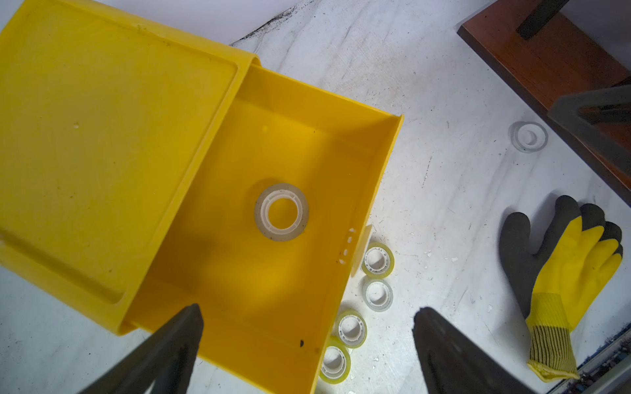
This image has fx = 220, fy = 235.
Prompt: Let's figure out how wide the lone roll located at 527,136 is. I need it in cm.
Response: 5.8

Prompt: Based on this photo, what's the distance between the single tape roll located at 282,212 and the lone roll located at 527,136 (cm)?
Response: 42.7

